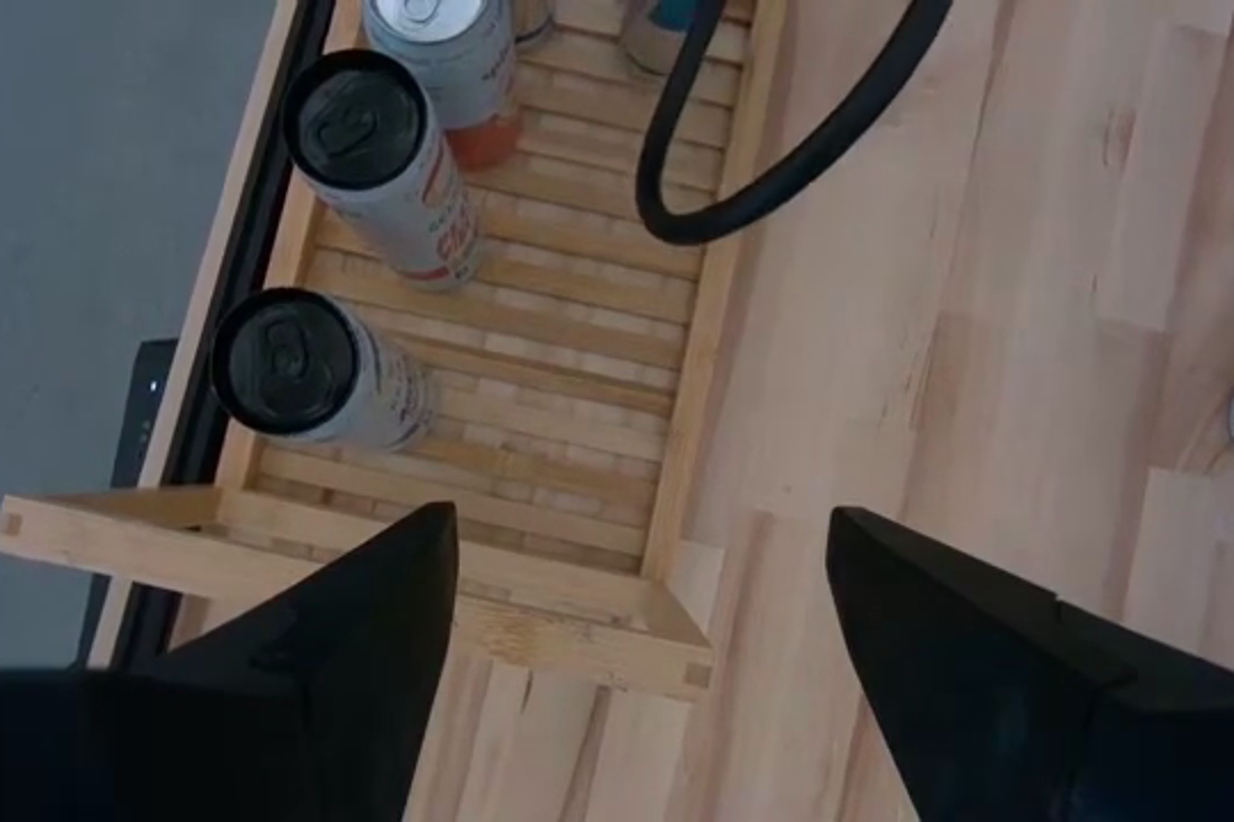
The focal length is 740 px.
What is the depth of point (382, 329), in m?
0.426
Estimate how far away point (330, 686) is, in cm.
6.2
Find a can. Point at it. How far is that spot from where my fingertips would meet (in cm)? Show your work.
Where the fingertips would meet: at (663, 547), depth ≈ 11.0 cm
Can: at (318, 384), depth ≈ 26.6 cm
Ahead = object depth - fingertip depth = 26.6 - 11.0 = 15.6 cm
Right of the fingertips ≈ -11.0 cm
Down from the fingertips ≈ -3.1 cm
Straight-line distance = sqrt(ahead^2 + right^2 + down^2) = sqrt(15.6^2 + (-11.0)^2 + (-3.1)^2) = 19.3 cm
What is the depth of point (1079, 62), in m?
0.446
